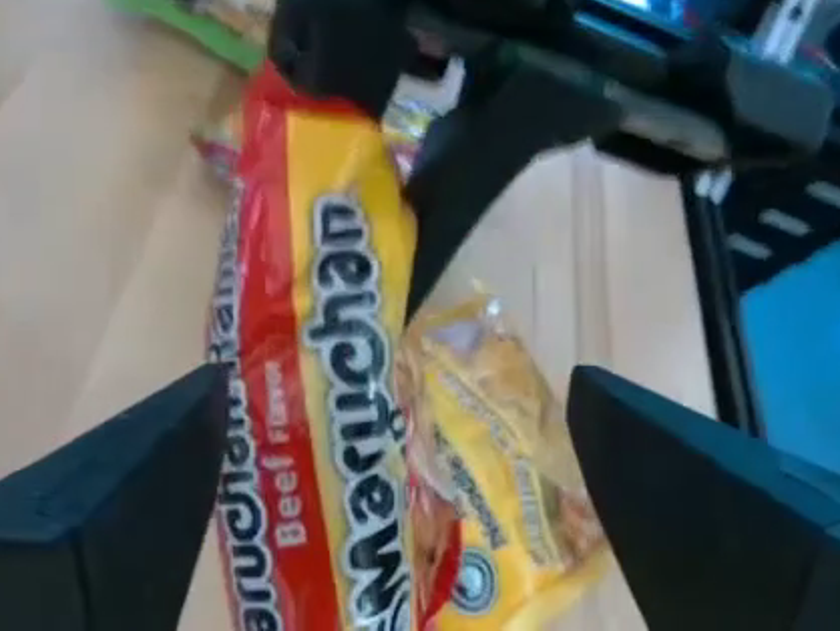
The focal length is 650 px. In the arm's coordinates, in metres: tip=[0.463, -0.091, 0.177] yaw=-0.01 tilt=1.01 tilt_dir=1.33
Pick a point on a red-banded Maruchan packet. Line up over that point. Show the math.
Red-banded Maruchan packet: at (336, 529)
Where the gripper would land: (202, 587)
Gap right in the picture ≈ -0.002 m
Gap up in the picture ≈ -0.018 m (as if seen from straight overhead; perspective puts the point's pixel above the landing spot)
Picture right, in the arm's axes = (cos(yaw), sin(yaw)) = (cos(-0.01), sin(-0.01)) = (1.000, -0.010)
Picture up, in the arm's axes = (-sin(yaw), cos(yaw)) = (0.010, 1.000)
Move = gap right * picture right + gap up * picture up = -0.002 * (1.000, -0.010) + (-0.018) * (0.010, 1.000) = (-0.002, -0.018) m
Goal = tip + move = (0.463, -0.091) + (-0.002, -0.018) = (0.461, -0.109) m
Length of the move = sqrt((-0.002)^2 + (-0.018)^2) = 0.018 m
Lined up to begin with (within 0.02 m)? 0.018 < 0.02, so yes
